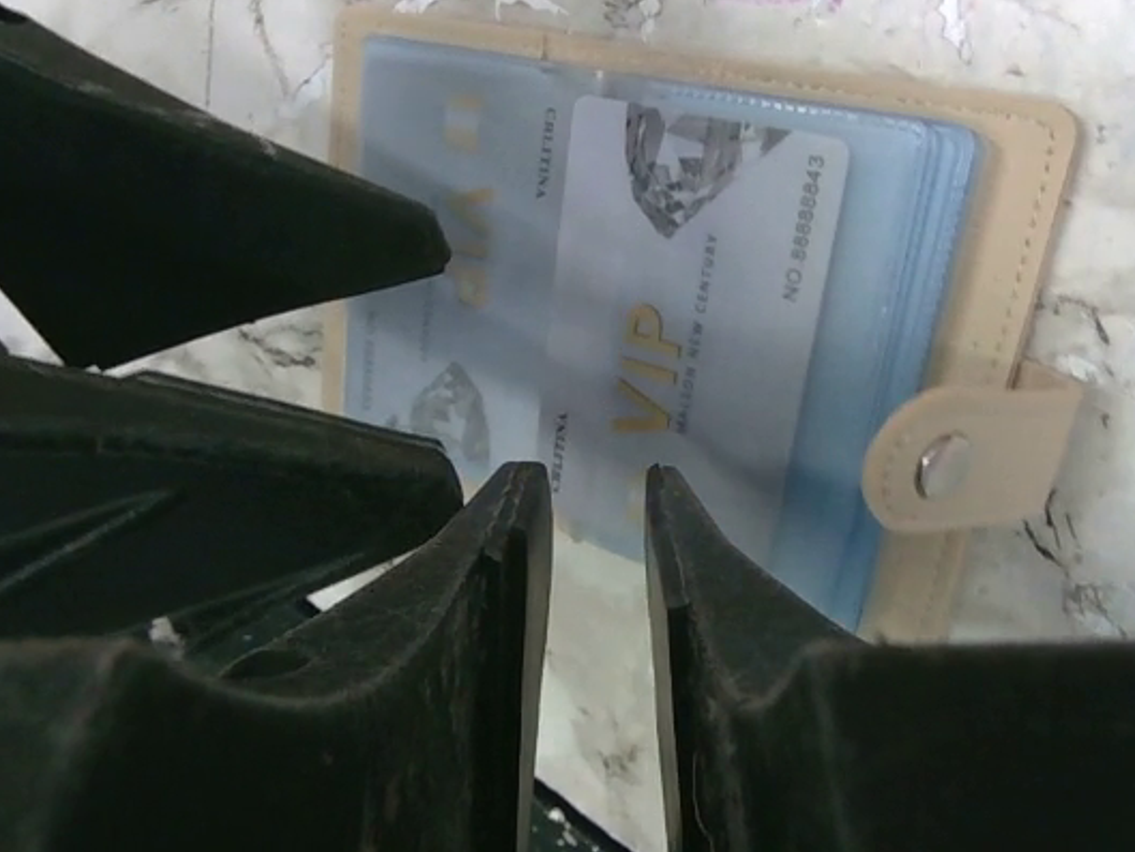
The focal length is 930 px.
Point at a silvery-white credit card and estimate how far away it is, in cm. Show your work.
Pixel: (676, 316)
Opposite edges: (568, 530), (676, 82)
Size in pixels = √((676 − 568)² + (530 − 82)²) = 461 px
Actual size ≈ 9.6 cm
Depth = focal length × actual size / size in pixels = 930 × 9.6 / 461 = 19.4 cm
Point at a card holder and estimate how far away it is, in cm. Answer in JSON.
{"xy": [960, 155], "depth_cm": 15.2}
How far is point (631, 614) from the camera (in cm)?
20.9
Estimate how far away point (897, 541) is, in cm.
17.2
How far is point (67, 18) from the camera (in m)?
0.269
